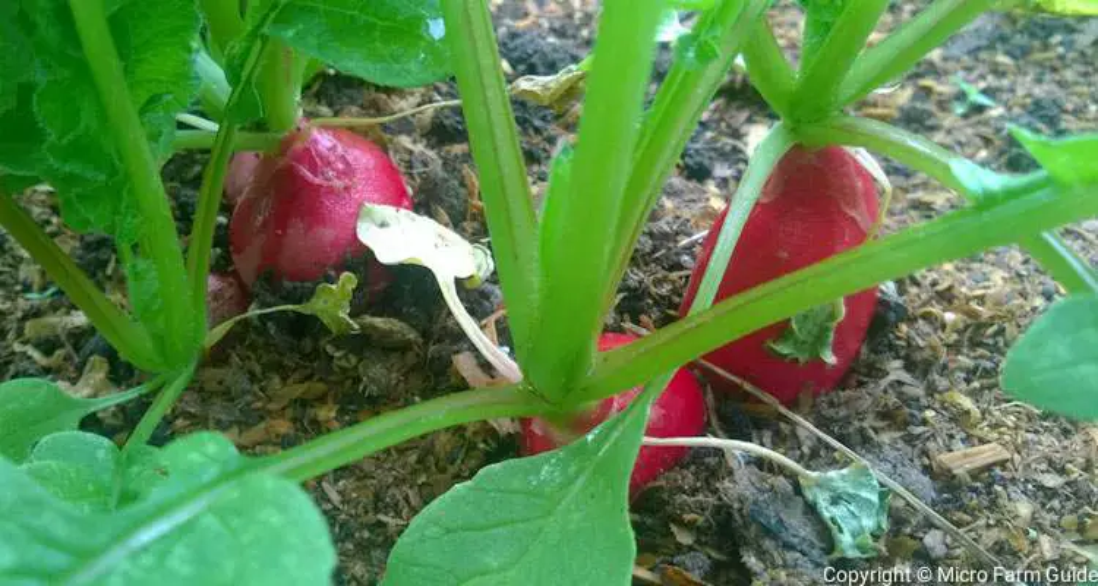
- Can the hand, opened 3 inches, get around the red radish at column 792, row 243? True or false?
- True.
- Between the green stem at column 400, row 428 and the red radish at column 792, row 243, which is at greater depth?
- The red radish.
- depth of the green leaf at column 533, row 519
- Approximately 8.1 inches.
